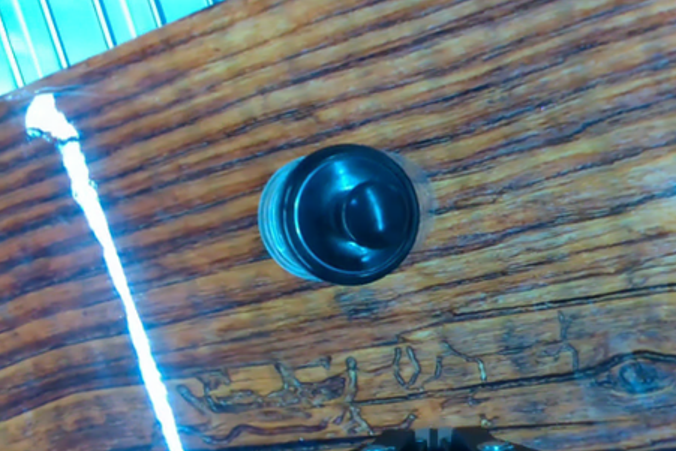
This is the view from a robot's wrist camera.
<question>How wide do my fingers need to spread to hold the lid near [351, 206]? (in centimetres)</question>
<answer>About 6.1 cm</answer>
